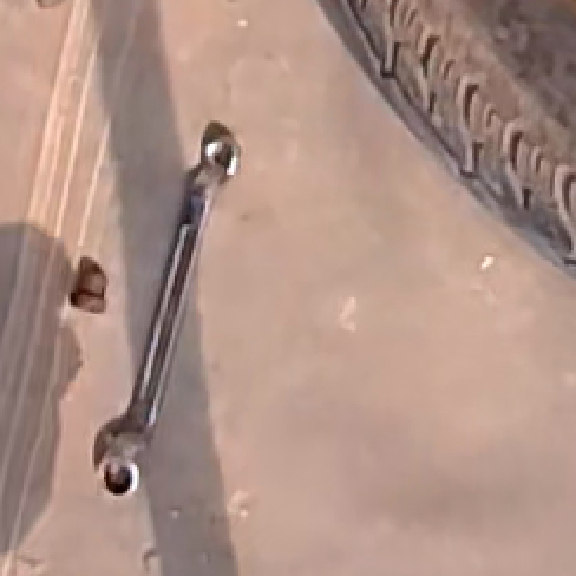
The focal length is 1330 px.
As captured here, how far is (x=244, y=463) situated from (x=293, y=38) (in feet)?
0.561

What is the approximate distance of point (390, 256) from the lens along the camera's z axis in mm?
524

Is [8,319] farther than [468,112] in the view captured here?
Yes

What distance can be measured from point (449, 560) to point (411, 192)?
0.460 ft

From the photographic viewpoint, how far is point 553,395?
514mm

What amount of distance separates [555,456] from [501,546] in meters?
0.039

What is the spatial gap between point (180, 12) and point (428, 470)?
0.209 meters

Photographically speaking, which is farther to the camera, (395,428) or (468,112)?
(395,428)

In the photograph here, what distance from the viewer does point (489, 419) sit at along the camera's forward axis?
20.33 inches

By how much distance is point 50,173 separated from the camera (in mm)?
538

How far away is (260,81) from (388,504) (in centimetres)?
17.3

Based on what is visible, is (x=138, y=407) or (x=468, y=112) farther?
(x=138, y=407)

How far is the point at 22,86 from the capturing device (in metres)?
0.544

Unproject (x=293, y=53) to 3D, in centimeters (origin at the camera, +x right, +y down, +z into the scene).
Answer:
(0.2, -9.6, 54.0)

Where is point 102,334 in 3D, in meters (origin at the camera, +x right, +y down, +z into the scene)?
(-0.072, 0.017, 0.526)

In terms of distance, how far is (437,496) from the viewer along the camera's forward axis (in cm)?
51.4

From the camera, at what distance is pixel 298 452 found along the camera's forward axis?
1.707 ft

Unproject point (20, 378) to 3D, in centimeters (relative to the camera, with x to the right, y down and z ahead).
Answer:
(-10.3, 3.5, 52.7)

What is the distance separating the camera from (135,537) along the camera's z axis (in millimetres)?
519

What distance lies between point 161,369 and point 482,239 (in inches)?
5.25

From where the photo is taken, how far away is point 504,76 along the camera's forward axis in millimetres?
444
